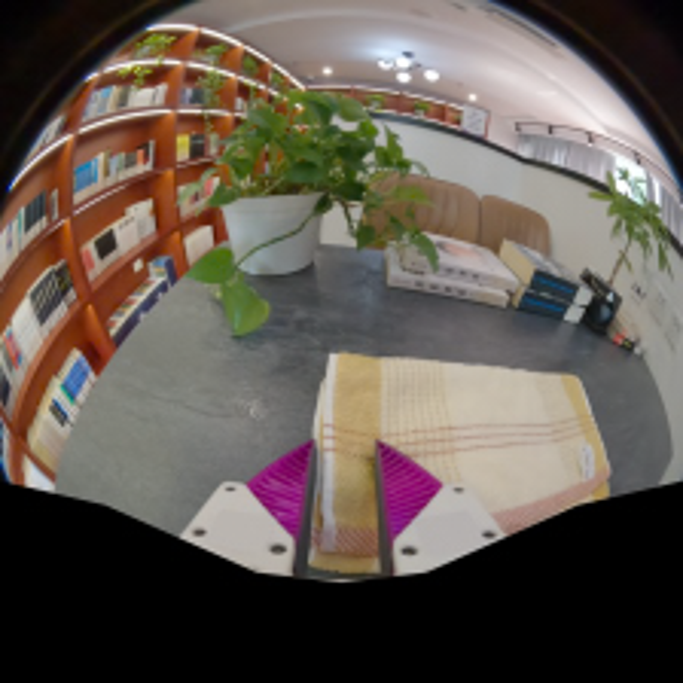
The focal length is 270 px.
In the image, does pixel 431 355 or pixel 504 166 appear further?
pixel 504 166

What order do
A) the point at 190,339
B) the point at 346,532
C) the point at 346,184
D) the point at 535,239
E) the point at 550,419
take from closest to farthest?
1. the point at 346,532
2. the point at 550,419
3. the point at 190,339
4. the point at 346,184
5. the point at 535,239

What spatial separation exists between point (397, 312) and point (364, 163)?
215 millimetres

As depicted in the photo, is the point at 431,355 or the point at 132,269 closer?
the point at 431,355

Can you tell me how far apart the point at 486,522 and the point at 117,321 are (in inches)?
66.72

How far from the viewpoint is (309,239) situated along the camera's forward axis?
39.2cm

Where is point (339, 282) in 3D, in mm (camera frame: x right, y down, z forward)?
(-3, -89, 400)

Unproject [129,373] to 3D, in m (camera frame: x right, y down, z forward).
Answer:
(-0.242, 0.037, 0.228)

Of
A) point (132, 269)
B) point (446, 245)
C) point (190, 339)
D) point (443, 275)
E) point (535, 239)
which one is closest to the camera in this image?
point (190, 339)

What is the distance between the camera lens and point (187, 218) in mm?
1477

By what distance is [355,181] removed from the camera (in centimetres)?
32.6

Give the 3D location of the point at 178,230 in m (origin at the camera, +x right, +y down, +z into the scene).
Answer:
(-1.067, -0.719, 1.384)

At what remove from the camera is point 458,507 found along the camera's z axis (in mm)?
81

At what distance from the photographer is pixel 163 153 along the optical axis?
1.035 meters

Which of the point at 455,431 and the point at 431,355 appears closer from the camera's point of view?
the point at 455,431

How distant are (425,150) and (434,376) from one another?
139.0 centimetres

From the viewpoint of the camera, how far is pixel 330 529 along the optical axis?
13.2cm

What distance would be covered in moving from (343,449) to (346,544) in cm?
6.8

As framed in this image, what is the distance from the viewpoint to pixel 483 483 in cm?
15.8

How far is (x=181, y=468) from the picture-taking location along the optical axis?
0.167 meters

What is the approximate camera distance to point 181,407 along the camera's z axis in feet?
0.691

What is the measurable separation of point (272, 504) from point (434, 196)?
0.941 meters

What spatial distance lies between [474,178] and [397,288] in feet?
4.199
